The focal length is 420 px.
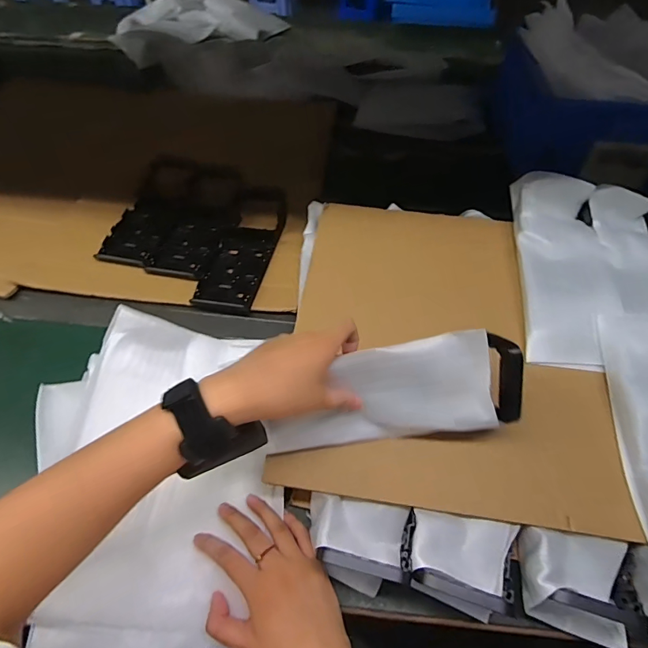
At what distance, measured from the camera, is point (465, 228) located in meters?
0.566

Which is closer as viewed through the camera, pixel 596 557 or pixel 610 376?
pixel 596 557

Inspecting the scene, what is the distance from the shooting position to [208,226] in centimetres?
62.7

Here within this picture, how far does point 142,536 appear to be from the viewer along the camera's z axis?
14.30 inches

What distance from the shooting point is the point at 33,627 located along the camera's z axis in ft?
1.057

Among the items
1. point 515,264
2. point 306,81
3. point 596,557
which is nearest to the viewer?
point 596,557

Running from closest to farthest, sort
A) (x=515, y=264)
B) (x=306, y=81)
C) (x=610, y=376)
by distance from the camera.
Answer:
(x=610, y=376) < (x=515, y=264) < (x=306, y=81)

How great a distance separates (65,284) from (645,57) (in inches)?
39.17

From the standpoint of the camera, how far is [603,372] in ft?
1.428

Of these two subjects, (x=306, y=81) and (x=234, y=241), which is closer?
(x=234, y=241)

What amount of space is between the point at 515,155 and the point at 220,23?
0.830 m

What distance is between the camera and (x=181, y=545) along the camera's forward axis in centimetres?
36.9

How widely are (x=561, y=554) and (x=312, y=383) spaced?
254 mm

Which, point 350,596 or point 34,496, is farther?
point 350,596

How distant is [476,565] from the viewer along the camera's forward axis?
0.346m

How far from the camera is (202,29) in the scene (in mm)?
1028

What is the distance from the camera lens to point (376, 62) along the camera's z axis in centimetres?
101.2

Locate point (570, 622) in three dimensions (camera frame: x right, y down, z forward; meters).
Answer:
(0.205, 0.248, 0.346)

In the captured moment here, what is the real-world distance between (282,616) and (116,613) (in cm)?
13.8

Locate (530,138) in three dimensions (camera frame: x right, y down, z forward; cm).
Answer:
(32.8, -29.5, 66.1)

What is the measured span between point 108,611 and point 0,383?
0.291m

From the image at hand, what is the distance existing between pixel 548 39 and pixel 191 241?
2.124 ft

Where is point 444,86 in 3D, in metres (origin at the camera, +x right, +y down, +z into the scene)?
(0.277, -0.548, 0.958)
